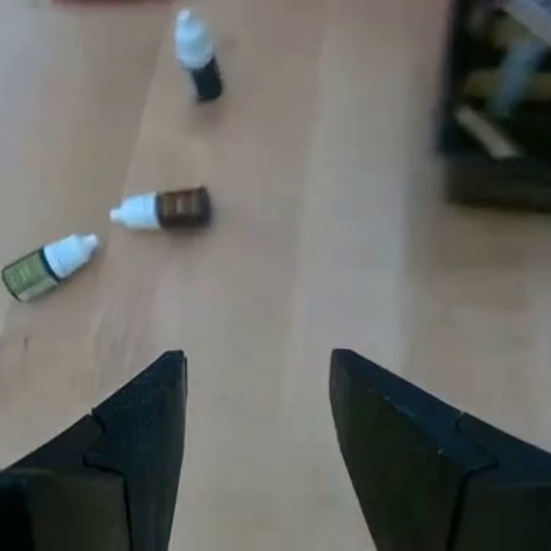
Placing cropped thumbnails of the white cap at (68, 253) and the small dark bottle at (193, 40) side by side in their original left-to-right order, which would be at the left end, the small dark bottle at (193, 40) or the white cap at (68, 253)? the white cap
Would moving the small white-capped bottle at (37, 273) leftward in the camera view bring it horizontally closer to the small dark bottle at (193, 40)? no
